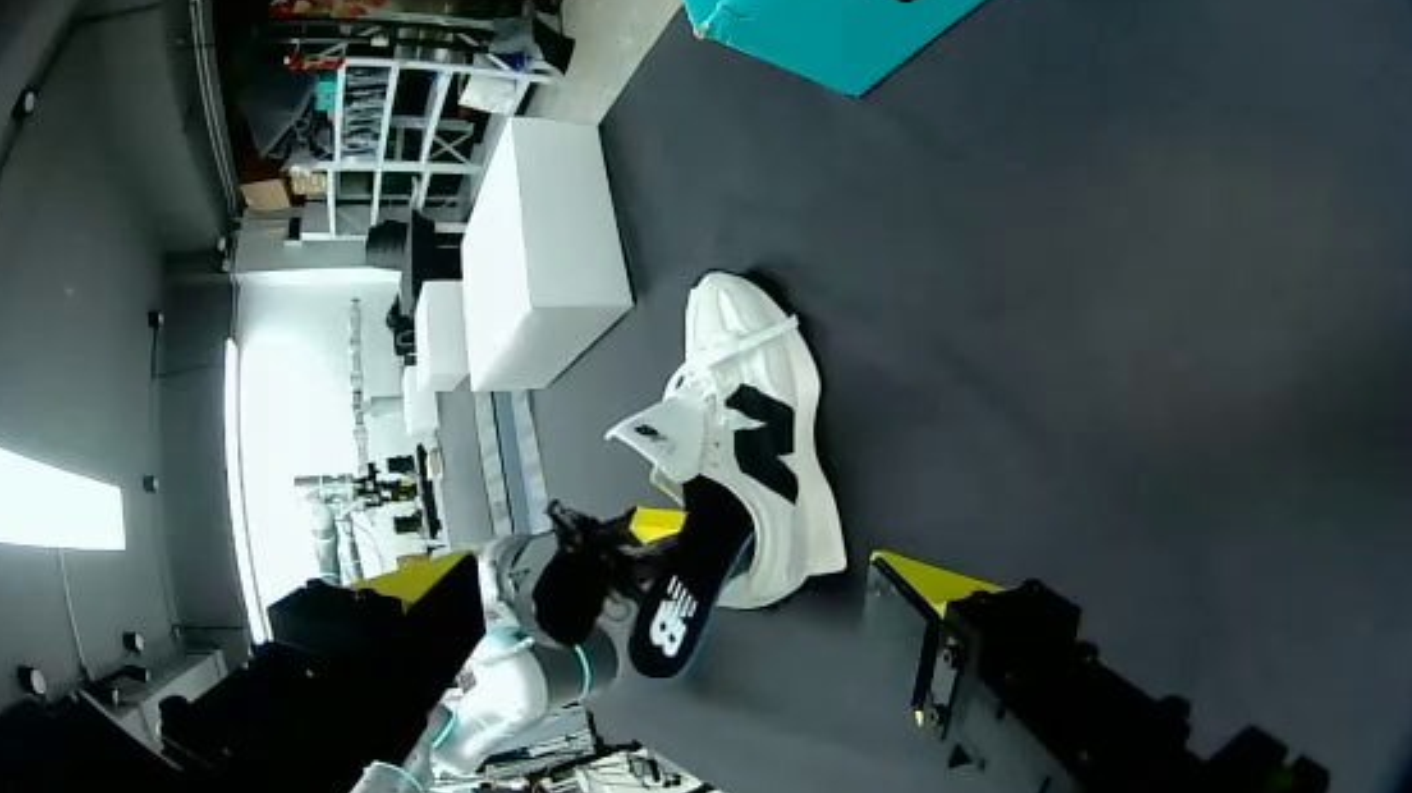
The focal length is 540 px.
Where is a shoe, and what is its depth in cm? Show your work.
Pixel: (730, 425)
Edge pixels: (686, 355), (835, 572)
Size in pixels = √((835 - 686)² + (572 - 355)²) = 263 px
Physical size ≈ 21.6 cm
Distance from the camera = focal length · physical size / size in pixels = 540 · 21.6 / 263 = 44.3 cm
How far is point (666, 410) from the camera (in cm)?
40.1
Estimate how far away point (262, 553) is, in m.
3.535
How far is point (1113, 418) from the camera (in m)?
0.229
